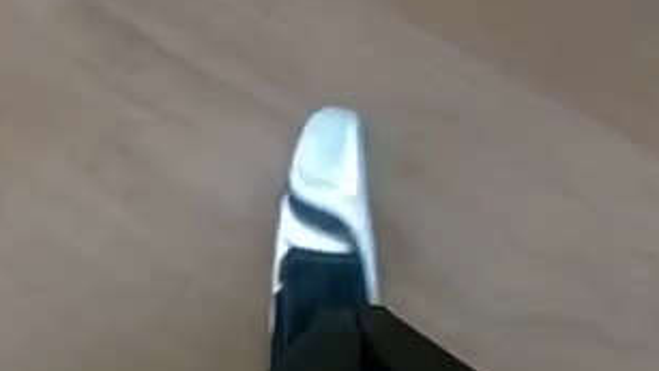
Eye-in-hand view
**Please report the distance between the lens and the surface at [108, 226].**
12.3 cm

**In this image, is the surface at [89, 39] over 28 cm away from the camera?**
Nope

**Tell me how far it is between the surface at [108, 226] and the surface at [114, 179].**
0.9 cm

**What is the distance between the camera and the surface at [518, 37]?**
13.3 cm

